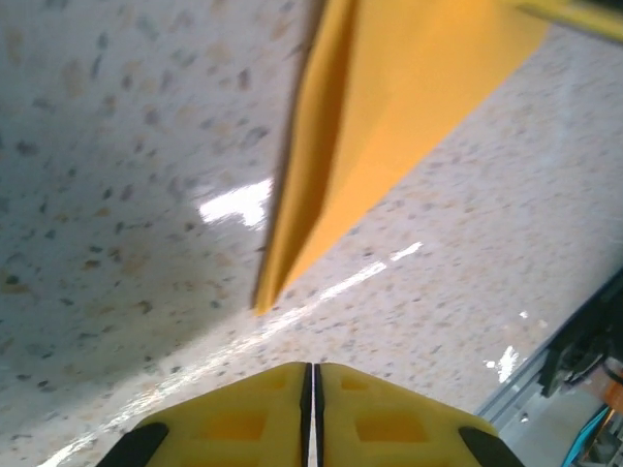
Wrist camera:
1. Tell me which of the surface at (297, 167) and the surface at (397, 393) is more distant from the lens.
The surface at (297, 167).
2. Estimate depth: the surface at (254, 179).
9.2 cm.
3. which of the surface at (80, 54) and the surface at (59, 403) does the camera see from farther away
The surface at (59, 403).
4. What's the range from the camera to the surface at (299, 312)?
12.0 cm.
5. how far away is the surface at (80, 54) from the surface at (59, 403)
7.0 cm.
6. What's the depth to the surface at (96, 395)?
8.9 cm.
